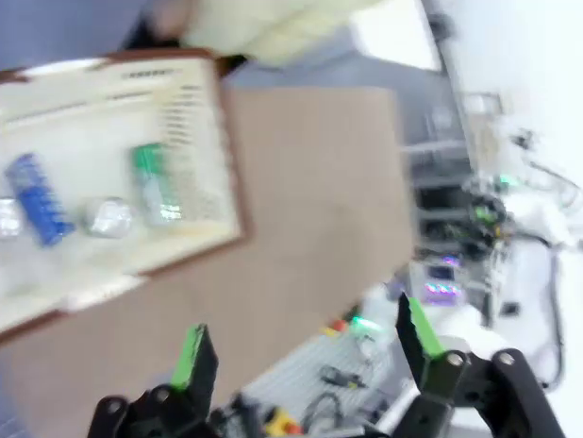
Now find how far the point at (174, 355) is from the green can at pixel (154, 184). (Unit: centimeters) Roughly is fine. ~30 cm
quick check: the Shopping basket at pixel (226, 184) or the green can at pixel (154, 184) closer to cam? The Shopping basket
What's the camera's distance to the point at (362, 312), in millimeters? ~1116 mm
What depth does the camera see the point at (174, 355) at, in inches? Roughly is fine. ~22 in
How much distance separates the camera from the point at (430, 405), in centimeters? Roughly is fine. ~8 cm
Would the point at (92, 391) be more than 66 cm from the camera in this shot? No
